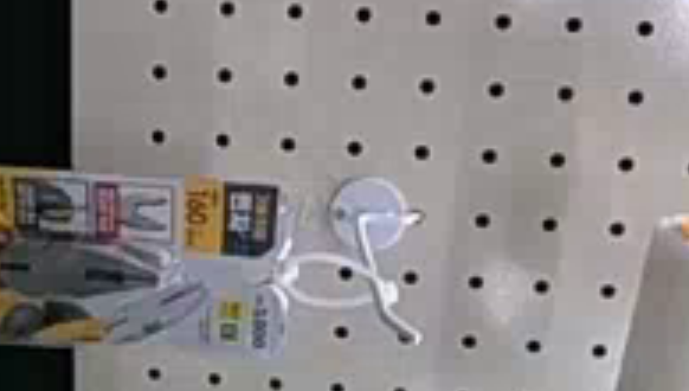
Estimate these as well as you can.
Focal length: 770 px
[request] Tell me how far into the scene the spot at (633, 26) sits, measured from the camera. Roughly is fine.
[reply] 331 mm
[request] depth of the spot at (577, 51)
Roughly is fine.
[reply] 333 mm
[request] Find the depth of the spot at (452, 307). Roughly is fine.
[reply] 365 mm
